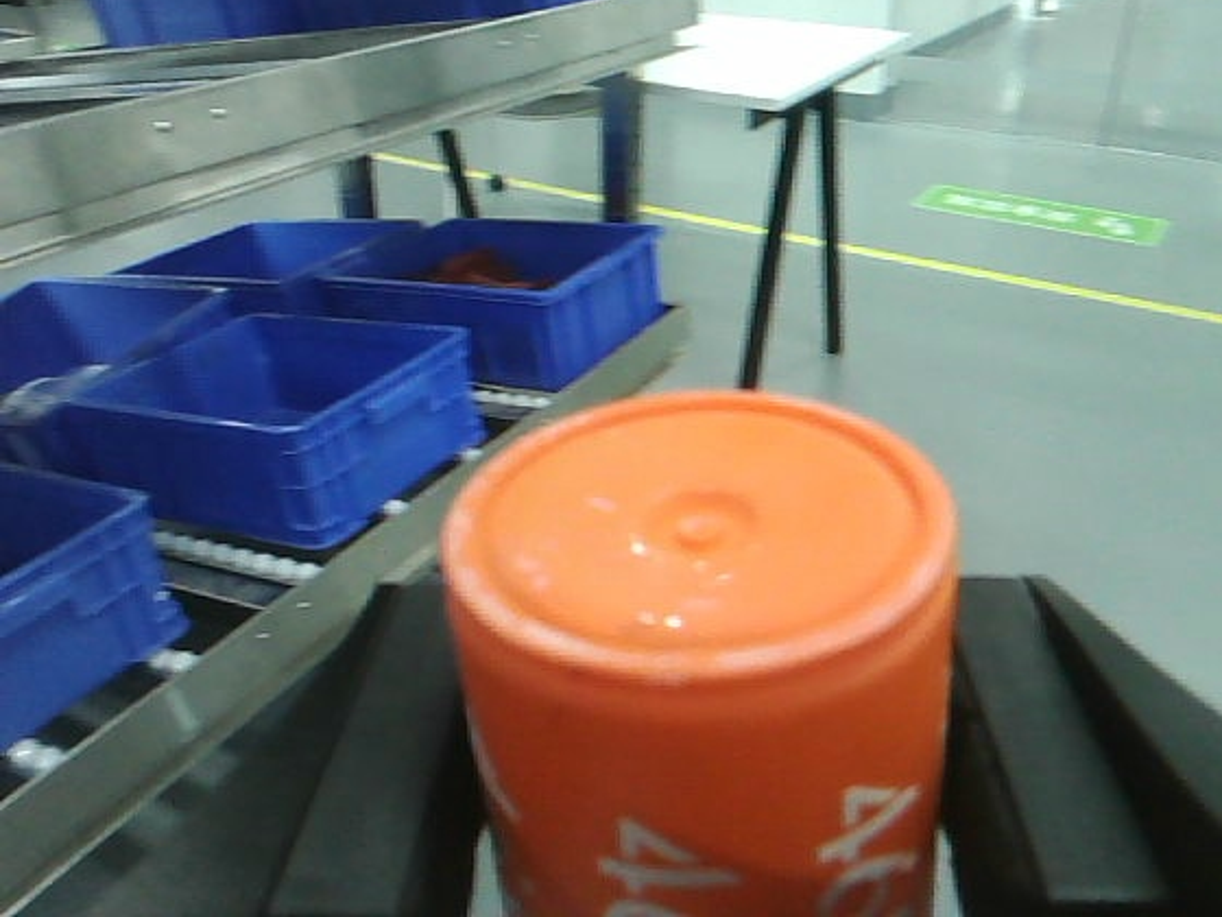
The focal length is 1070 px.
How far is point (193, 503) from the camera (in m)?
1.19
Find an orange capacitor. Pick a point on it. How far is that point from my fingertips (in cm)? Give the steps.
Where the fingertips would meet: pixel (698, 625), depth ≈ 12.0 cm
Orange capacitor: pixel (705, 636), depth ≈ 8.1 cm
Ahead = object depth - fingertip depth = 8.1 - 12.0 = -3.9 cm
Right of the fingertips ≈ 0.1 cm
Down from the fingertips ≈ -0.9 cm
Distance = sqrt(ahead^2 + right^2 + down^2) = sqrt((-3.9)^2 + 0.1^2 + (-0.9)^2) = 4.0 cm
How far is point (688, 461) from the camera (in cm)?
10.1
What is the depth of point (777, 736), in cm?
8.1
